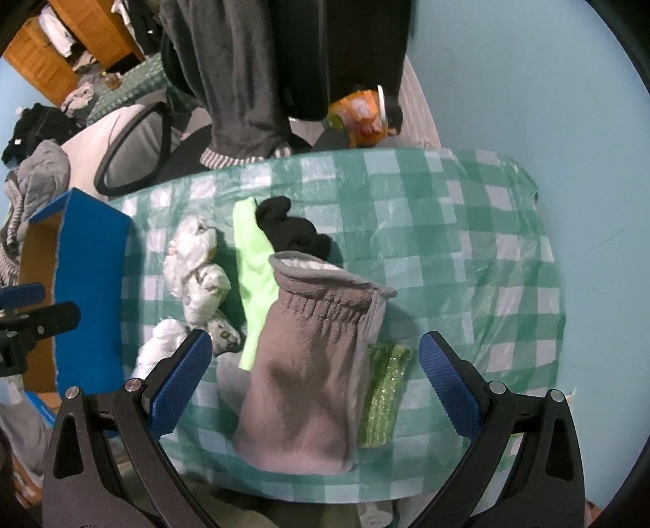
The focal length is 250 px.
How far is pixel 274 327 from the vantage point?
15.4 centimetres

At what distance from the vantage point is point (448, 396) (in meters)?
0.075

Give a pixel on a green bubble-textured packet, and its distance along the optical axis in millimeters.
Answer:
(384, 394), 190 millimeters

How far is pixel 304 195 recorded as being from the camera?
0.830ft

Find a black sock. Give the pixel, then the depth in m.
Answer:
(290, 234), 0.205 m

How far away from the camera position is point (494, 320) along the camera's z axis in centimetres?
19.8

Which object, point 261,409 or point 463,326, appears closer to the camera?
point 261,409

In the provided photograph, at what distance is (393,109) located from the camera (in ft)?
2.844

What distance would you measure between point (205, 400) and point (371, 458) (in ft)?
0.598

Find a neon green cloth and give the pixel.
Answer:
[253, 268]

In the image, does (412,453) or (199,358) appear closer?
(199,358)

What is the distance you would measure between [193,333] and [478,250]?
0.833 feet

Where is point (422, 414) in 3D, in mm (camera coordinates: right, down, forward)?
(102, 144, 191)

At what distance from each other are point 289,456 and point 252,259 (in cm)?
18.7

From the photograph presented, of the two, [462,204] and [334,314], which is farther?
[462,204]

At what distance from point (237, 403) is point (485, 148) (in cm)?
53.0

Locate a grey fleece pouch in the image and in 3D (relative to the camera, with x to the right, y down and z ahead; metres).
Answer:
[312,365], at (-0.002, 0.065, 0.150)

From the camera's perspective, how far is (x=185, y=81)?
1.433 ft

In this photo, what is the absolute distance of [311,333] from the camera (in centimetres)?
14.5

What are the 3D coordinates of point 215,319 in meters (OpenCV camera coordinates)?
(-0.091, 0.052, 0.214)

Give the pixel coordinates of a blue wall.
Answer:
[527, 81]

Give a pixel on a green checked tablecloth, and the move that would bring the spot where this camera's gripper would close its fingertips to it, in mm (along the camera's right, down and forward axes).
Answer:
[467,211], offset (160, -91, 96)

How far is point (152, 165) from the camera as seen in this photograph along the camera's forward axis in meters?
0.916
